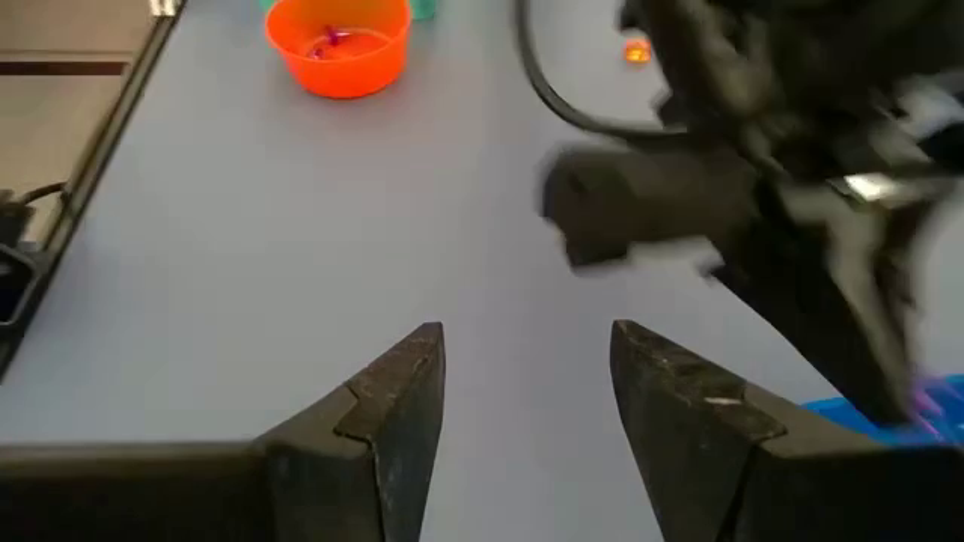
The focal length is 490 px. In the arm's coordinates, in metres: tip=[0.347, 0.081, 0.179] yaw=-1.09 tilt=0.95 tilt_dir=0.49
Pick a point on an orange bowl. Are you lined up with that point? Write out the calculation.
Orange bowl: at (338, 42)
Spot straight below the gripper: (497, 493)
Error right in the image ~ -0.140 m
Error up in the image ~ 0.375 m
Image right, in the arm's axes = (cos(yaw), sin(yaw)) = (cos(-1.09), sin(-1.09)) = (0.462, -0.887)
Image up, in the arm's axes = (-sin(yaw), cos(yaw)) = (0.887, 0.462)
Move = error right * image right + error up * image up = -0.140 * (0.462, -0.887) + 0.375 * (0.887, 0.462) = (0.268, 0.297) m
Target = tip + move = (0.347, 0.081) + (0.268, 0.297) = (0.615, 0.378) m
Length of the move = sqrt(0.268**2 + 0.297**2) = 0.400 m
Lined up (within 0.02 m)? 0.400 >= 0.02, so no
